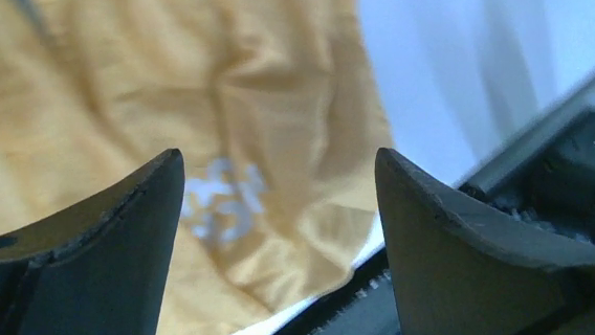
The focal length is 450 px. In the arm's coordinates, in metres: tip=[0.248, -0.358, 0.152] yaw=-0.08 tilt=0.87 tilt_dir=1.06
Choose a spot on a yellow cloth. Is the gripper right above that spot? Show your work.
Yellow cloth: pixel (198, 57)
Where the gripper would land: (179, 110)
Offset right in the picture: about 0.012 m
Offset up in the picture: about 0.032 m
Picture right, in the arm's axes = (cos(yaw), sin(yaw)) = (cos(-0.08), sin(-0.08)) = (0.997, -0.080)
Picture up, in the arm's axes = (-sin(yaw), cos(yaw)) = (0.080, 0.997)
Move = offset right * picture right + offset up * picture up = 0.012 * (0.997, -0.080) + 0.032 * (0.080, 0.997) = (0.015, 0.031) m
Goal = tip + move = (0.248, -0.358) + (0.015, 0.031) = (0.263, -0.327) m
Length of the move = sqrt(0.015^2 + 0.031^2) = 0.034 m
Lined up (within 0.02 m)? 0.034 >= 0.02, so no
